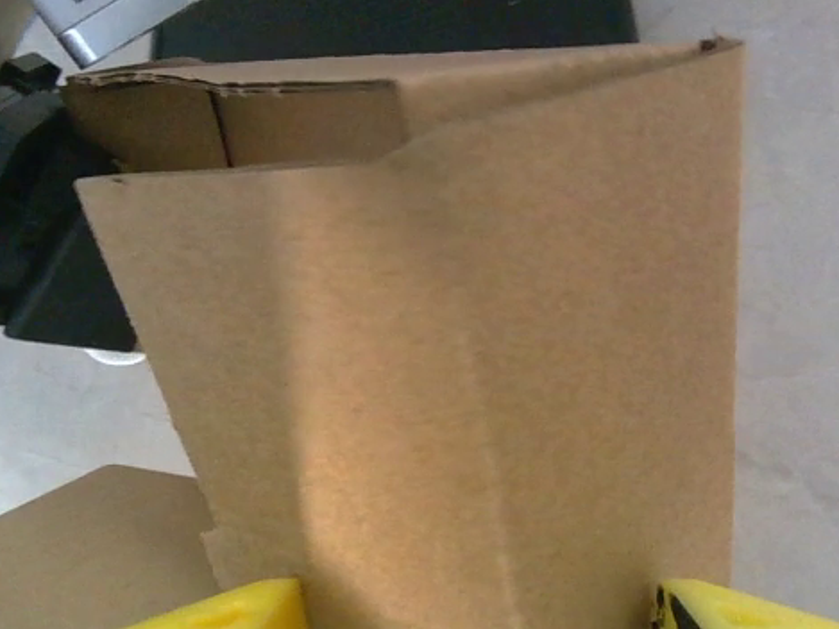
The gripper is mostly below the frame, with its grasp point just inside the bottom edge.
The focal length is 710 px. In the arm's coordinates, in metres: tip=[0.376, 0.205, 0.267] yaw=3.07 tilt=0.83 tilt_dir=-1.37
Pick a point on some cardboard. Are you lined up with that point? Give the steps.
Cardboard: pixel (435, 324)
Going straight down, the gripper lands at: (480, 617)
Gap right in the picture ≈ 0.006 m (as if seen from straight overhead; perspective puts the point's pixel left of the landing spot)
Gap up in the picture ≈ 0.028 m
Picture right, in the arm's axes = (cos(yaw), sin(yaw)) = (cos(3.07), sin(3.07)) = (-0.997, 0.072)
Picture up, in the arm's axes = (-sin(yaw), cos(yaw)) = (-0.072, -0.997)
Move = gap right × picture right + gap up × picture up = 0.006 × (-0.997, 0.072) + 0.028 × (-0.072, -0.997) = (-0.008, -0.027) m
Goal = tip + move = (0.376, 0.205) + (-0.008, -0.027) = (0.368, 0.178) m
Length of the move = √((-0.008)² + (-0.027)²) = 0.028 m
Lined up (within 0.02 m)? 0.028 ≥ 0.02, so no
